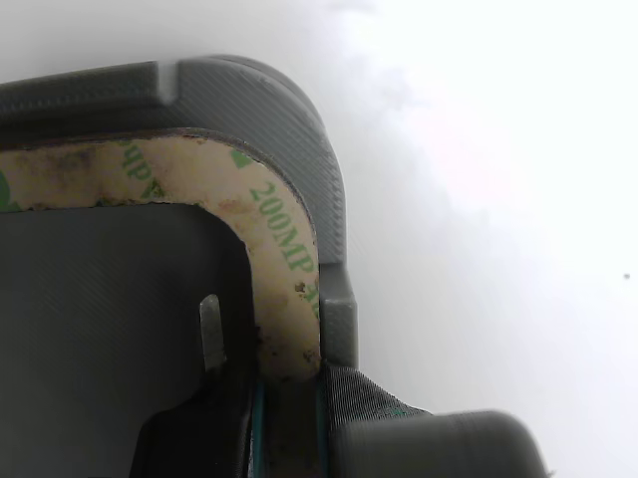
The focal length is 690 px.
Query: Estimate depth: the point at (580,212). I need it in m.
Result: 0.197
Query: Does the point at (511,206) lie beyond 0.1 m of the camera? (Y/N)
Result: Y.
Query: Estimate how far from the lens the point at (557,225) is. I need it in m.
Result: 0.198
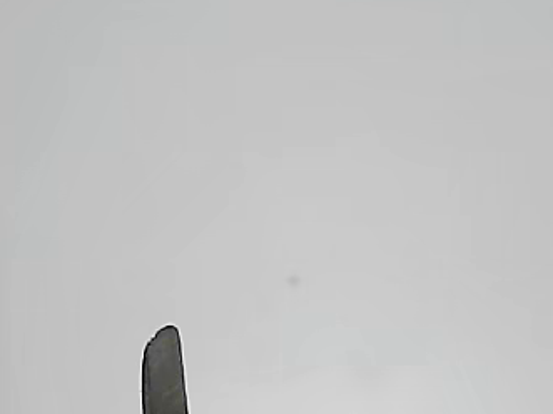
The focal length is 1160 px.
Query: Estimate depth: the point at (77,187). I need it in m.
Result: 0.332
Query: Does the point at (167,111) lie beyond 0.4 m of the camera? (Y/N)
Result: N.
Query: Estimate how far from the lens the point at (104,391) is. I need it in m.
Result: 0.301
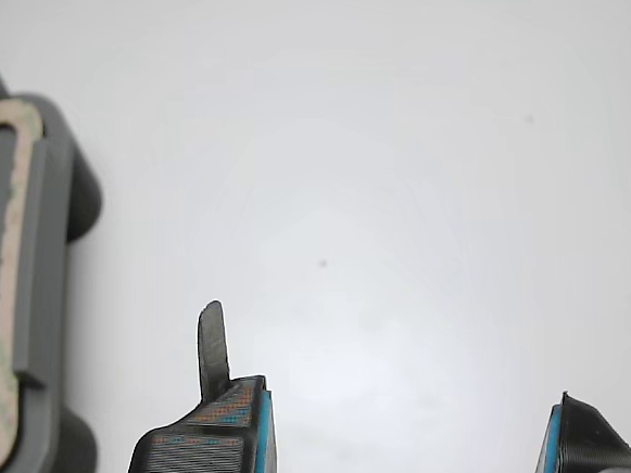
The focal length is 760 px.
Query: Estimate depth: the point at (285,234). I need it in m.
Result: 0.318
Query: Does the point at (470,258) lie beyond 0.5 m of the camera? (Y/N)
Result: N.
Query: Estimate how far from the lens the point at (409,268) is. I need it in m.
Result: 0.308
